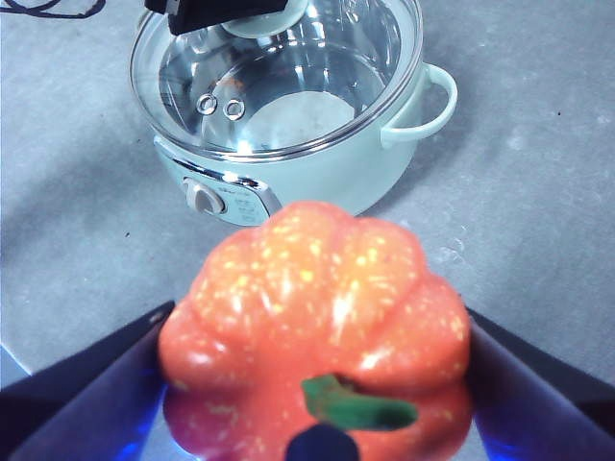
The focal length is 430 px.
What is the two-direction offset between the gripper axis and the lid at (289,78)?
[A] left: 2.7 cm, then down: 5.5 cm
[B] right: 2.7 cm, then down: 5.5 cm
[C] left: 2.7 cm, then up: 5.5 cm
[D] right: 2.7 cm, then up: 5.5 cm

C

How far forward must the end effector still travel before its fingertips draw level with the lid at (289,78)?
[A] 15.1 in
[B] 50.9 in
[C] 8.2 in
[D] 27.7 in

A

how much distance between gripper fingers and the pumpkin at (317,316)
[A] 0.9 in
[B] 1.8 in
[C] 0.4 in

B

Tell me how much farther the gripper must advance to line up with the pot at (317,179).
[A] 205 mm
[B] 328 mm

A

